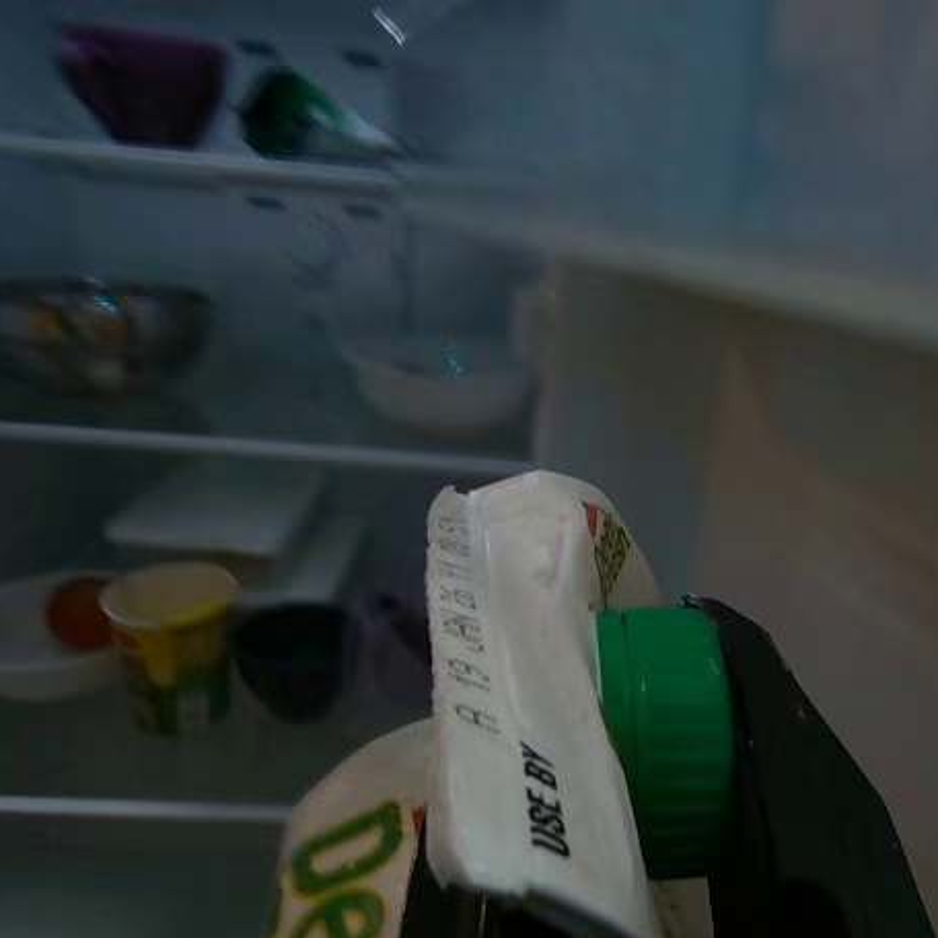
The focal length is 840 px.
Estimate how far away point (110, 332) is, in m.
0.671
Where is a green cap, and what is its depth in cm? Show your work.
Pixel: (663, 659)
Edge pixels: (653, 609), (687, 875)
Size in pixels = √((687 - 653)² + (875 - 609)²) = 268 px
Actual size ≈ 2.4 cm
Distance = focal length × actual size / size in pixels = 840 × 2.4 / 268 = 7.5 cm
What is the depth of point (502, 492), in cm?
10.0
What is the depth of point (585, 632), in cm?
7.9
